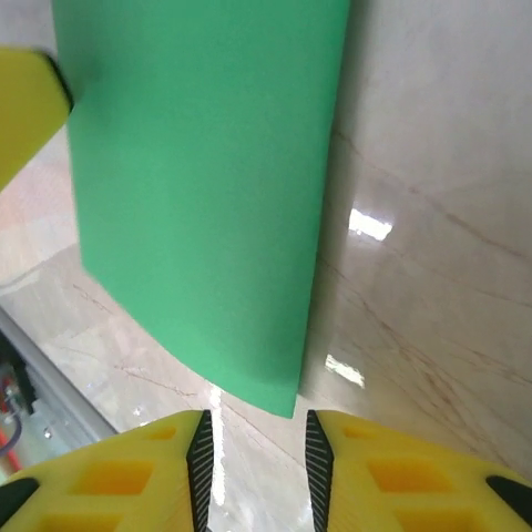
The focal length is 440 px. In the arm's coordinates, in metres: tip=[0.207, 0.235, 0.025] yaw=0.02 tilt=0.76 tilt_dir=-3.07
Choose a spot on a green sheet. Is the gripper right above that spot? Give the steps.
Green sheet: at (202, 116)
Going straight down, the gripper lands at: (311, 386)
Gap right in the image ≈ -0.029 m
Gap up in the image ≈ 0.060 m
Image right, in the arm's axes = (cos(yaw), sin(yaw)) = (cos(0.02), sin(0.02)) = (1.000, 0.020)
Image up, in the arm's axes = (-sin(yaw), cos(yaw)) = (-0.020, 1.000)
Move = gap right × image right + gap up × image up = -0.029 × (1.000, 0.020) + 0.060 × (-0.020, 1.000) = (-0.030, 0.059) m
Target = tip + move = (0.207, 0.235) + (-0.030, 0.059) = (0.177, 0.294) m
Length of the move = √((-0.030)² + 0.059²) = 0.066 m
Lined up (within 0.02 m)? 0.066 ≥ 0.02, so no
